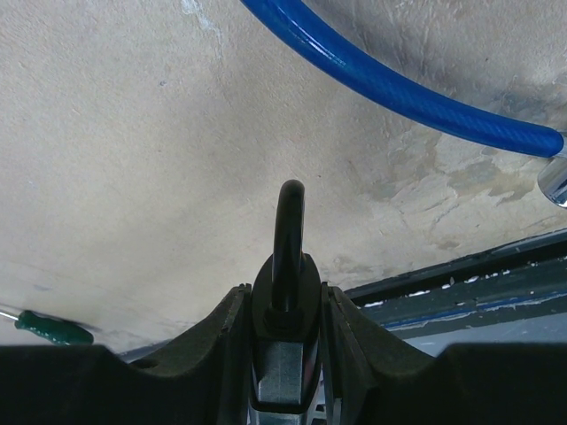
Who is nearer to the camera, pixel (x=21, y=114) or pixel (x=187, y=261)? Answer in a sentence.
Checking pixel (x=21, y=114) against pixel (x=187, y=261), the one with less depth is pixel (x=21, y=114).
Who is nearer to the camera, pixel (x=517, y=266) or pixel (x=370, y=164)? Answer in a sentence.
Checking pixel (x=517, y=266) against pixel (x=370, y=164), the one with less depth is pixel (x=370, y=164).
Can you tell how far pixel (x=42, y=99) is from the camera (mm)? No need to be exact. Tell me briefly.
Pixel (x=42, y=99) lies at roughly 162 mm from the camera.
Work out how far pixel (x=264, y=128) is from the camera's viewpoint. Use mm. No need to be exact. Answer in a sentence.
As far as I can tell, pixel (x=264, y=128) is 171 mm from the camera.
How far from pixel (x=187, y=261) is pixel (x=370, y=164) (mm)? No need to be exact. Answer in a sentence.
A string stretched from pixel (x=370, y=164) to pixel (x=187, y=261) would measure 169 mm.
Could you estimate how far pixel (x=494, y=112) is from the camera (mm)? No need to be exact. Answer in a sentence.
The estimated depth of pixel (x=494, y=112) from the camera is 156 mm.
